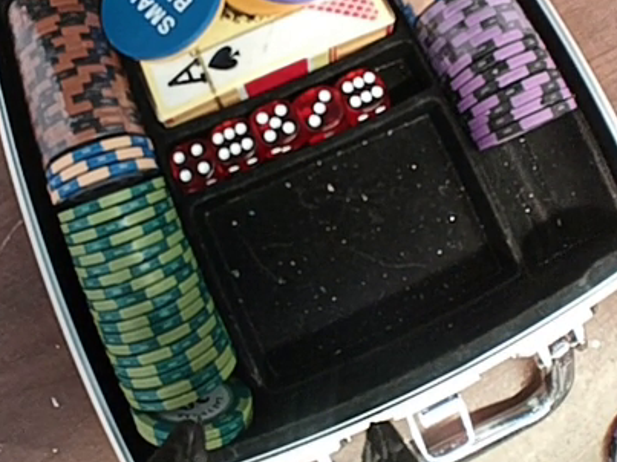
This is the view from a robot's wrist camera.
Prompt: If this photo were flipped left to right, which half would the part of the case at <476, 262> appear in, right or left?
Response: left

Prompt: What sign is the case at <476, 262>'s horizontal offset from centre if leftward counts as positive, positive or negative?
Response: negative

